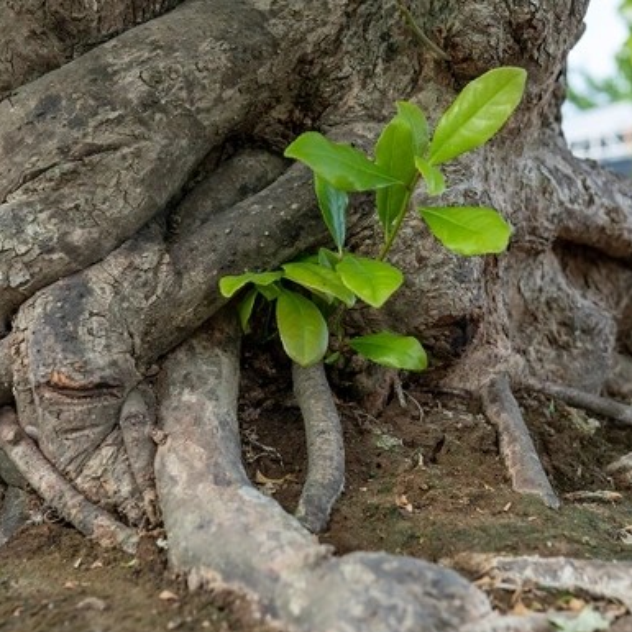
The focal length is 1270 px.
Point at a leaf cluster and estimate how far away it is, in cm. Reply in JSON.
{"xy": [394, 192], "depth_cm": 95.5}
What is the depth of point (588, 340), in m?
1.378
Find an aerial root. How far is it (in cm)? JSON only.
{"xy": [281, 550], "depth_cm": 81.1}
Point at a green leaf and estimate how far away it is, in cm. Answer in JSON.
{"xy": [398, 168], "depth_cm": 93.7}
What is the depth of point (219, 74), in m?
1.046
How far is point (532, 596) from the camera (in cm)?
81.6
